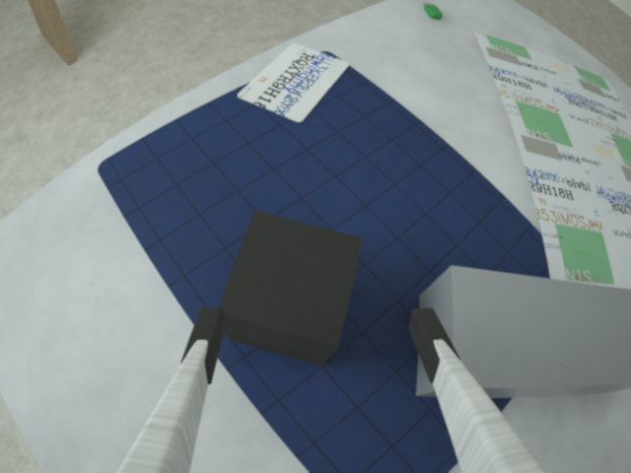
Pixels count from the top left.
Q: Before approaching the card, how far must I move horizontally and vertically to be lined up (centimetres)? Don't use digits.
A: one centimetre left, then seven centimetres up
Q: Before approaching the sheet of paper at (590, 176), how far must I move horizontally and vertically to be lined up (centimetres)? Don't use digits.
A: twenty-five centimetres right, then two centimetres up
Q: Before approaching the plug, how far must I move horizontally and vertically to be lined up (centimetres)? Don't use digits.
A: fourteen centimetres right, then sixteen centimetres up
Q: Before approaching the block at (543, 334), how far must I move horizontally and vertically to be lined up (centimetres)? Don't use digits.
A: eleven centimetres right, then three centimetres down
